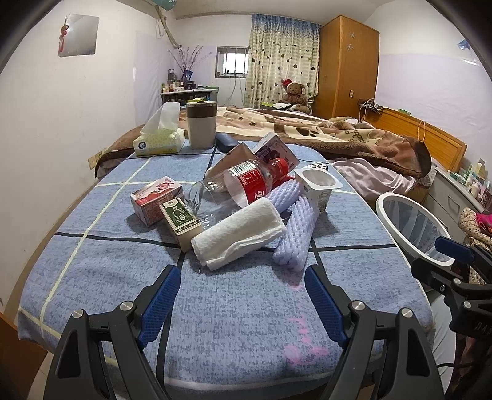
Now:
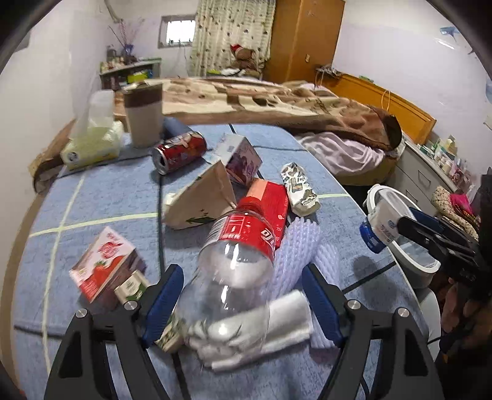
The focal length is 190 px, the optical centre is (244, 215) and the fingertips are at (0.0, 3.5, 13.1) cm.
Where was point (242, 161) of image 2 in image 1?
[272, 153]
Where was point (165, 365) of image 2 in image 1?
[172, 258]
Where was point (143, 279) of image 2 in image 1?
[181, 201]
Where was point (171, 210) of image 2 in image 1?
[210, 174]
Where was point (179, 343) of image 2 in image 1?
[192, 234]
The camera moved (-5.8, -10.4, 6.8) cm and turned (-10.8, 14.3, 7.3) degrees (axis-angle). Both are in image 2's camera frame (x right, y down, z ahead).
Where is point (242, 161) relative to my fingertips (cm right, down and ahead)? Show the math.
In image 1: (272, 153)
Lens distortion: small
With the camera's turn undone = (272, 153) rotated by (10.8, -14.3, -7.3) degrees = (213, 110)
Disparity in y = 110 - 161 = -51 px
Pixels from centre = 110 - 215 = -105 px
Depth = (focal length * move down - pixels from centre * move ahead) / disparity = (190 * (-10.4) - (-105) * 6.8) / (-51) = (-1976 - (-714)) / (-51) = -1262 / (-51) = 24.7 cm
Right of the camera ~ -0.3 cm
Down from the camera ~ -7.3 cm
From the fingertips = (right, down, depth) - fingertips = (-0.3, -7.3, 24.7) - (0.0, 3.5, 13.1) = (-0.3, -10.8, 11.6) cm
Is that point where the fingertips would close? no
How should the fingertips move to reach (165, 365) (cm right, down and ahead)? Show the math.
In image 1: (172, 258)
Lens distortion: too large to triangulate
Depth by eye ~ 11.7 cm
Right of the camera ~ -6.9 cm
Down from the camera ~ 13.1 cm
From the fingertips = (right, down, depth) - fingertips = (-6.9, 13.1, 11.7) - (0.0, 3.5, 13.1) = (-6.9, 9.6, -1.4) cm
Is that point where the fingertips would close? no
